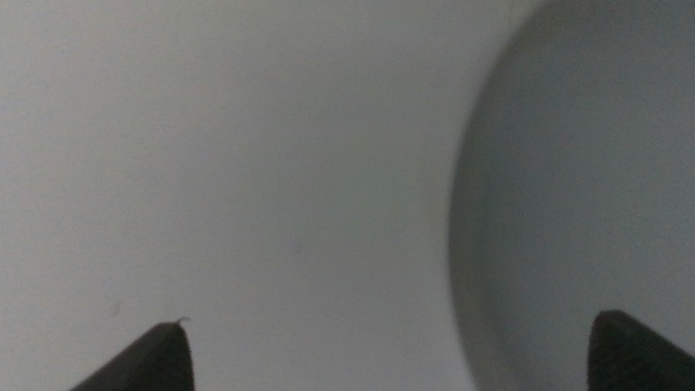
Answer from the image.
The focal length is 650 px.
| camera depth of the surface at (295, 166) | 0.195 metres |
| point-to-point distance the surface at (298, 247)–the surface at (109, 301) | 0.056 metres |
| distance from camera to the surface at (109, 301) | 0.189 metres |
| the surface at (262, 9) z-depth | 0.197 metres |
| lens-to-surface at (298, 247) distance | 0.194 metres |
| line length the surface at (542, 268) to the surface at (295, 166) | 0.082 metres |
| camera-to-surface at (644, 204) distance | 0.203 metres |
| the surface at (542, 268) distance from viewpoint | 0.199 metres |
